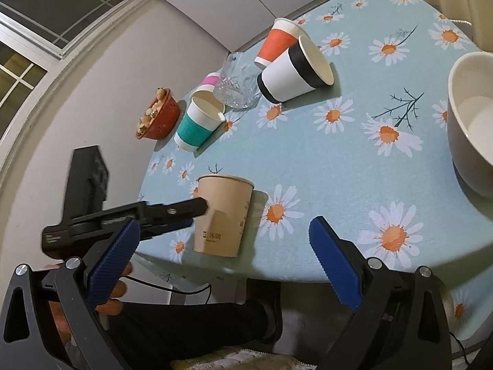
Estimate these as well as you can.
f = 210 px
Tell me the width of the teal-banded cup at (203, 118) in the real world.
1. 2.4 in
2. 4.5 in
1.
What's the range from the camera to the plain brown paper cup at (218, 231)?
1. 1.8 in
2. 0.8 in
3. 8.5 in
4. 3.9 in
3.
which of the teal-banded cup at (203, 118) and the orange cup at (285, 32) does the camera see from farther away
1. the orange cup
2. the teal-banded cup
2.
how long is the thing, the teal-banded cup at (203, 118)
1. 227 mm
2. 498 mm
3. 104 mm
3.
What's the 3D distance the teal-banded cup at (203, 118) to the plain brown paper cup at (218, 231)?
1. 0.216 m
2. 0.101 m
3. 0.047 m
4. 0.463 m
1.
